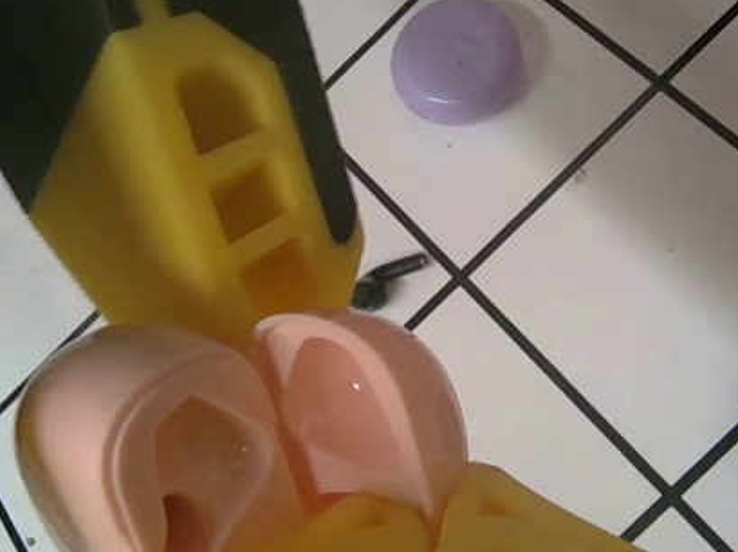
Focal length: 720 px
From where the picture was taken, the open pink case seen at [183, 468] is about 3.1 inches away.
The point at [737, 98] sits 9.3 inches from the camera.
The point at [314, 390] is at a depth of 3.2 inches.
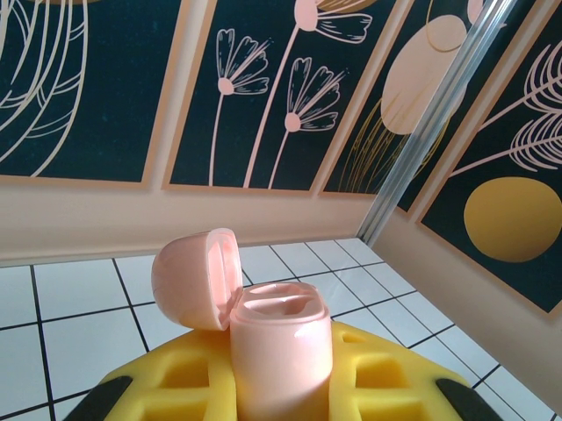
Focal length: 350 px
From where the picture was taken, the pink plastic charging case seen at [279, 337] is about 2.5 inches away.
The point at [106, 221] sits 20.3 inches from the camera.
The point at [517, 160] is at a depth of 27.4 inches.
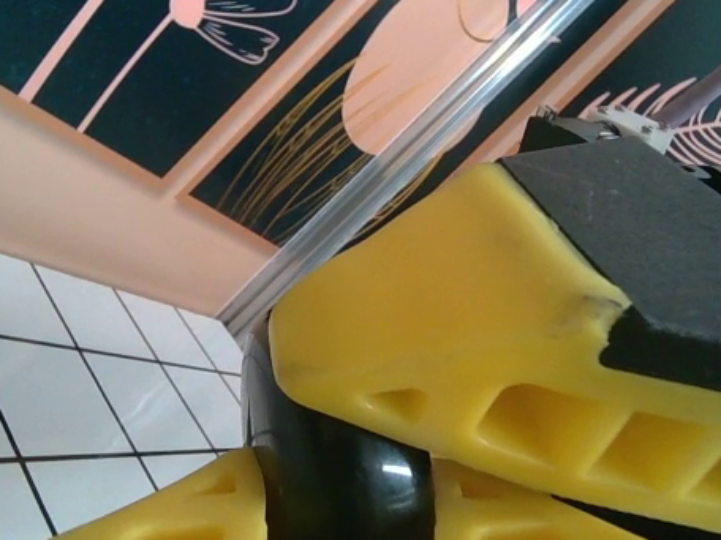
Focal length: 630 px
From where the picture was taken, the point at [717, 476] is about 2.8 inches away.
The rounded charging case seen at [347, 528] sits 2.7 inches from the camera.
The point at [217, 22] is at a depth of 20.0 inches.
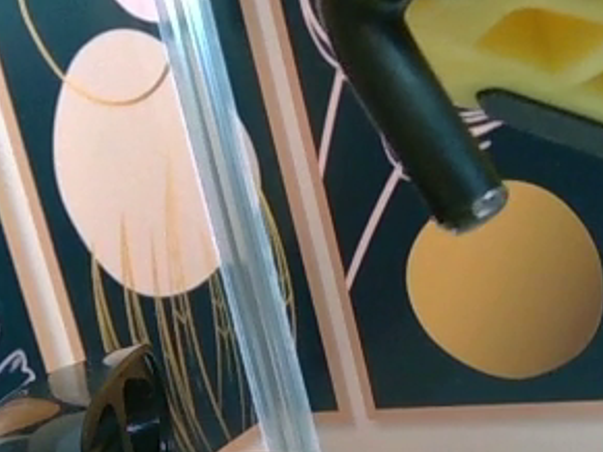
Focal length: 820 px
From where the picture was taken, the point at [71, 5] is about 28.7 inches away.
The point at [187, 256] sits 31.8 inches from the camera.
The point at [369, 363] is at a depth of 32.5 inches.
